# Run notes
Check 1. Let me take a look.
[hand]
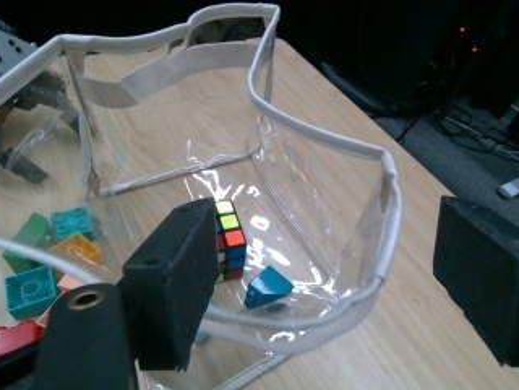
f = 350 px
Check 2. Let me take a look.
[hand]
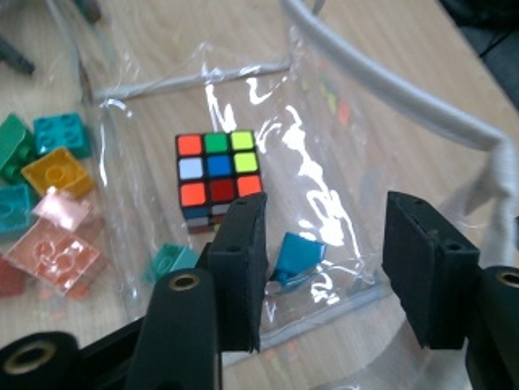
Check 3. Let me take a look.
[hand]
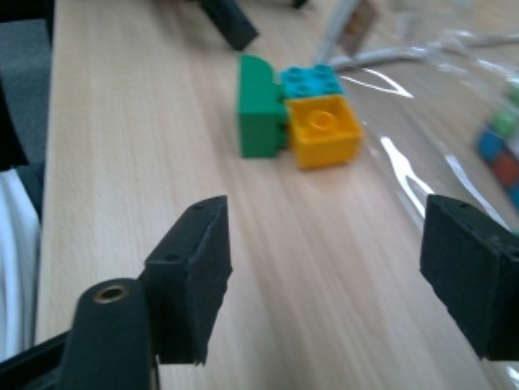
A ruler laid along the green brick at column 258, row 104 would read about 2.0 inches.
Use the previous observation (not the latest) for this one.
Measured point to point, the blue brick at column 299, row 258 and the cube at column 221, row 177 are 3.1 inches apart.
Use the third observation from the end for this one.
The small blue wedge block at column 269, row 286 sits 12.4 inches from the camera.
